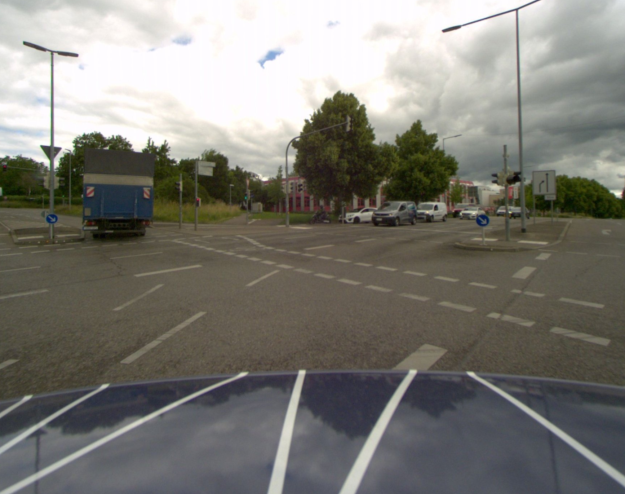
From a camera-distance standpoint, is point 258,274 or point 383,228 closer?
point 258,274

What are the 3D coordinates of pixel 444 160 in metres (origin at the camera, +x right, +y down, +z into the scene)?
(16.81, -11.14, 41.39)

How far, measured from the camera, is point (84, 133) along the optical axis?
4281 centimetres

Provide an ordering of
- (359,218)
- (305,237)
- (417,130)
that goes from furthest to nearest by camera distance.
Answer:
(417,130) → (359,218) → (305,237)

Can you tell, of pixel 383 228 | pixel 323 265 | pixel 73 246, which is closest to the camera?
pixel 323 265

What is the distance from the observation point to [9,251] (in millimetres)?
11671

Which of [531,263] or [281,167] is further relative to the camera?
[281,167]

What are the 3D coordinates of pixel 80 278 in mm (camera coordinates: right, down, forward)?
(-5324, 702, 7509)

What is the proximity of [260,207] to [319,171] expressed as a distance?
69.9 feet

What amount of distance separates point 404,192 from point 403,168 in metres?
3.14

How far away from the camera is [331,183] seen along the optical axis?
31186 mm

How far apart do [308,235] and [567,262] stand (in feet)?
34.4

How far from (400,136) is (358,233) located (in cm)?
2903

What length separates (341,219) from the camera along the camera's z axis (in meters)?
28.1

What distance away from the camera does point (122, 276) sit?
303 inches

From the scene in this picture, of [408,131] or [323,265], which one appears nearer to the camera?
[323,265]

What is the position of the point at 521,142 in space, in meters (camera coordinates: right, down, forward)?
(10.18, -5.11, 15.78)

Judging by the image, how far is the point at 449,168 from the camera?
41574 mm

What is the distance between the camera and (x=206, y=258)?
1015 cm

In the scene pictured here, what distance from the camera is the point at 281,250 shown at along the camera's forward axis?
11.8m

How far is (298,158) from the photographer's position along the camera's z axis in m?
29.7

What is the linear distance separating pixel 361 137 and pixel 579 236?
17.5 metres

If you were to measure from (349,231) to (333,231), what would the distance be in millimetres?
961
